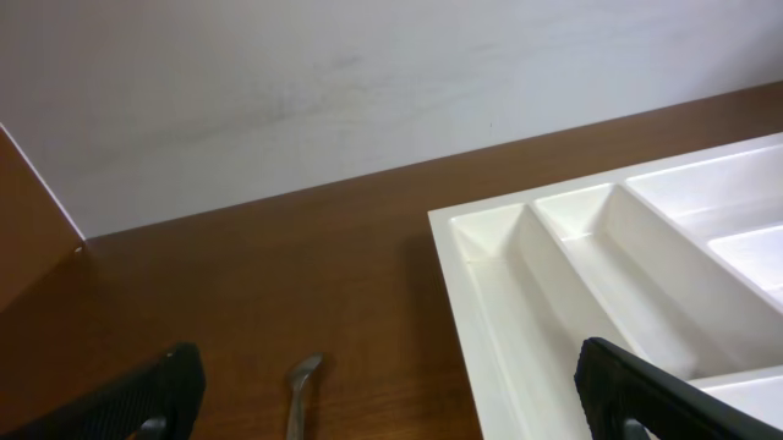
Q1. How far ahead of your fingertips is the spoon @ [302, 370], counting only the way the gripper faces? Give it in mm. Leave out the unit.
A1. 159

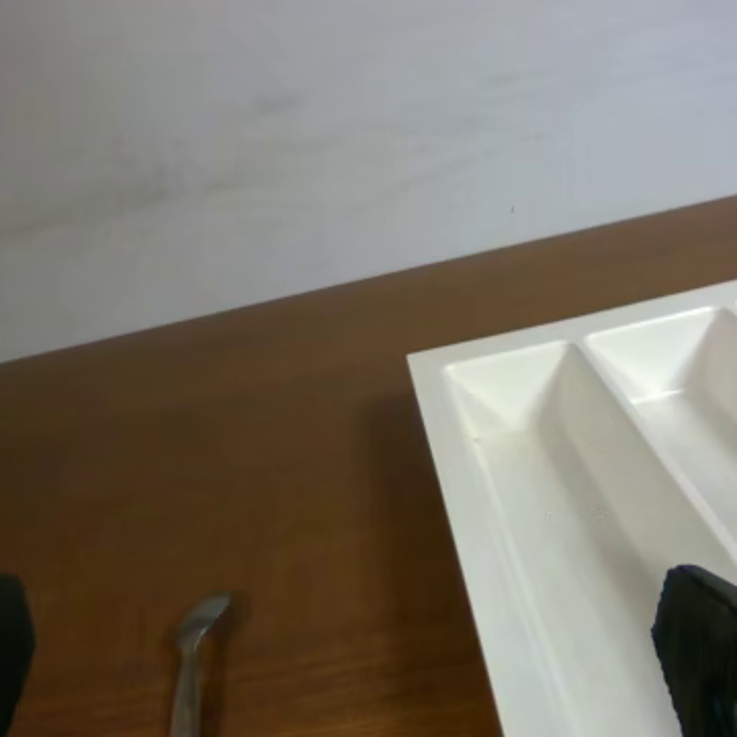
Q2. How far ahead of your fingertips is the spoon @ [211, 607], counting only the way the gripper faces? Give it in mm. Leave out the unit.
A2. 167

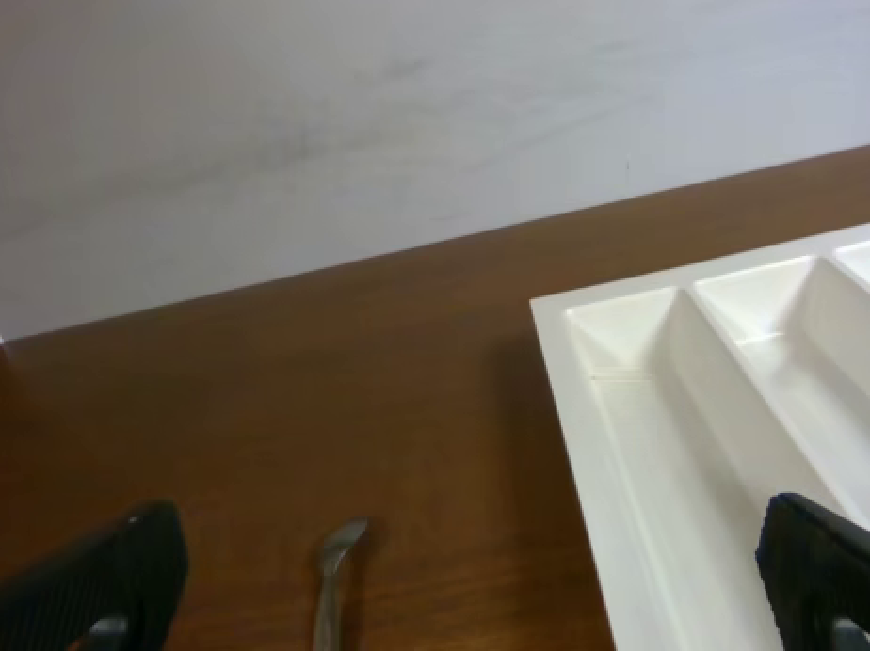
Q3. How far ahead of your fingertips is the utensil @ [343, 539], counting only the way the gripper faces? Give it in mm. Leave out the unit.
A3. 162

